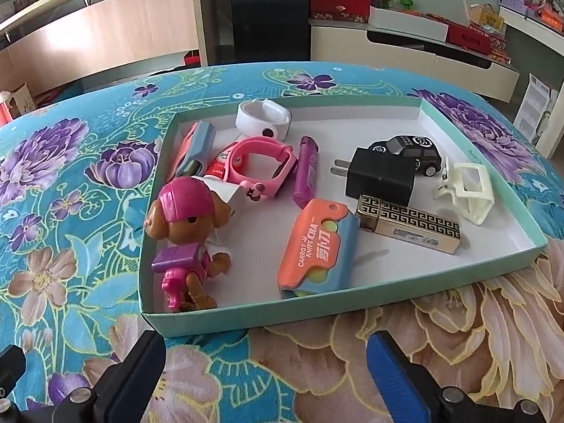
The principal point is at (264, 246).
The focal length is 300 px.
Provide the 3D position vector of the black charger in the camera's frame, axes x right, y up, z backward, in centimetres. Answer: 8.1, 5.9, -20.1
